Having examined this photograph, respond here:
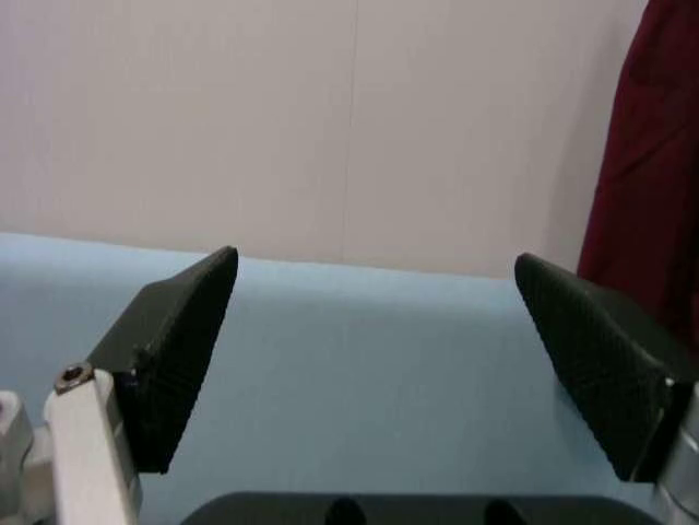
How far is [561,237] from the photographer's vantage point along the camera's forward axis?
2.491ft

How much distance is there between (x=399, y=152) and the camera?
2.278ft

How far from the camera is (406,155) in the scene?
69.6cm

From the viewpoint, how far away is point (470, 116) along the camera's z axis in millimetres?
688

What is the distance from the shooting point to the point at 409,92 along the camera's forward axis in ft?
2.215

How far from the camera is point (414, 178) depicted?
2.313 ft

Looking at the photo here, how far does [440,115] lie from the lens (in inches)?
27.03
